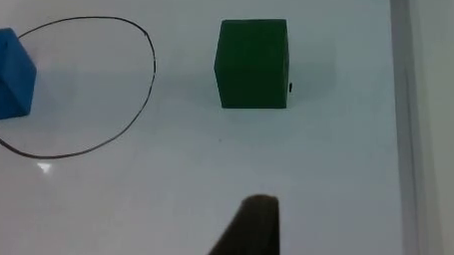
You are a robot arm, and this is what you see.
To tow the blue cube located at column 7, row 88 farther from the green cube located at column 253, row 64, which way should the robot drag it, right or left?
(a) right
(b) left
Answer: b
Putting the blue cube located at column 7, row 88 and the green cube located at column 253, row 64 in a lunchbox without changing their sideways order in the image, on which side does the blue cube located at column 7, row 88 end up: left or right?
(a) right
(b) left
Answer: b
